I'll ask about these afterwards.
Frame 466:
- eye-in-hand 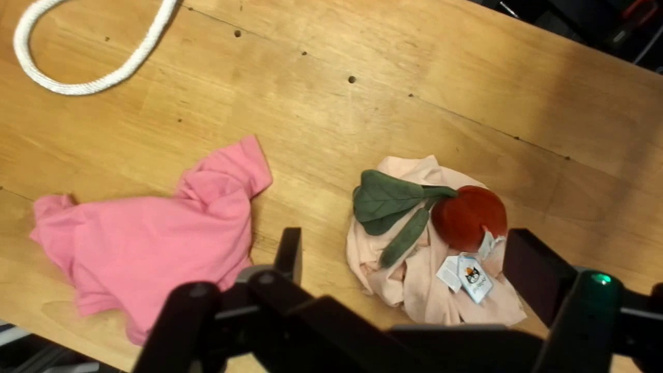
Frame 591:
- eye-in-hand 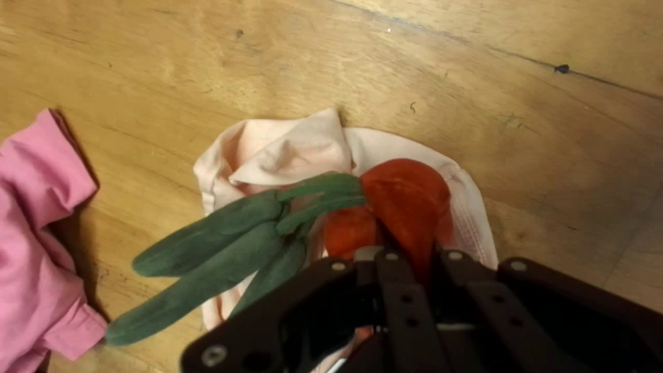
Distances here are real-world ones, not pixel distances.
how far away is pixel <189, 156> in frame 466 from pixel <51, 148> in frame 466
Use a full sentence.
The real-world distance between pixel <51, 148> in frame 466 and pixel <189, 156> in frame 466 is approximately 17.7 cm.
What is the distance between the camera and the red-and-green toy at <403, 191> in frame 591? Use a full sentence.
The red-and-green toy at <403, 191> in frame 591 sits 15.9 cm from the camera.
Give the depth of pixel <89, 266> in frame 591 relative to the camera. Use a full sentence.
Relative to the camera, pixel <89, 266> in frame 591 sits at a depth of 31.0 cm.
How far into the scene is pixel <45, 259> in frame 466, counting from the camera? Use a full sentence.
Measured from the camera, pixel <45, 259> in frame 466 is 47.7 cm away.
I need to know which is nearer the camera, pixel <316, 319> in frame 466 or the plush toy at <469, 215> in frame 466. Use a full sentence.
Between pixel <316, 319> in frame 466 and the plush toy at <469, 215> in frame 466, the one closer to the camera is pixel <316, 319> in frame 466.
